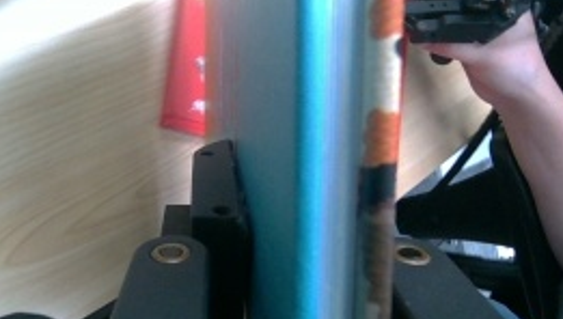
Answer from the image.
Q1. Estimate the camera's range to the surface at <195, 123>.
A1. 12.3 in

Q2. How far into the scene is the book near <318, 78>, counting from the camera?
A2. 2.2 in

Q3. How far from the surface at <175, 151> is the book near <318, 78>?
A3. 10.6 in

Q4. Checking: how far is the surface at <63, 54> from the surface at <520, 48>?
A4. 14.0 in

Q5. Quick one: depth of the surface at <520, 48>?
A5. 16.3 in

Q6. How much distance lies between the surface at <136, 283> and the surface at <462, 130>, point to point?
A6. 21.5 in

